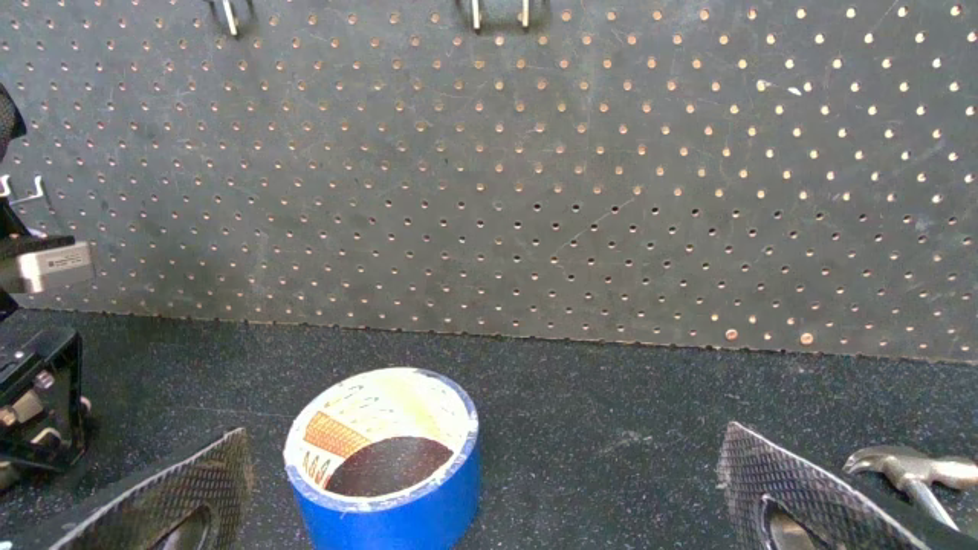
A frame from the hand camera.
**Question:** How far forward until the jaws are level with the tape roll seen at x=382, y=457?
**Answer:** 12.8 centimeters.

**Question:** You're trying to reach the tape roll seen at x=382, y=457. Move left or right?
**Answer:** Left.

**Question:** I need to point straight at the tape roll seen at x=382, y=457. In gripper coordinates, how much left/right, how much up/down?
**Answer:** Left 6.1 centimeters / down 14.9 centimeters.

